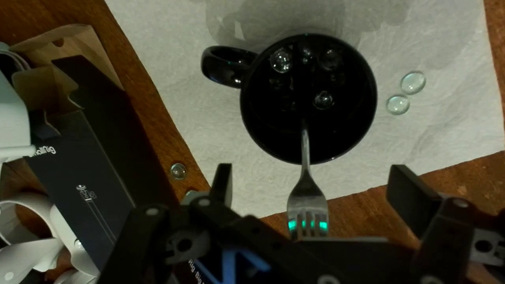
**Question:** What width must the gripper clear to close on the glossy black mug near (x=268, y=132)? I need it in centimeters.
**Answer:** 8.1 cm

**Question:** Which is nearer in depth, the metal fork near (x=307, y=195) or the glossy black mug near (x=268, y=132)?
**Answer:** the metal fork

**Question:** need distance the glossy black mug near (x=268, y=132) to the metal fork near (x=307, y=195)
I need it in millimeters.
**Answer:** 52 mm

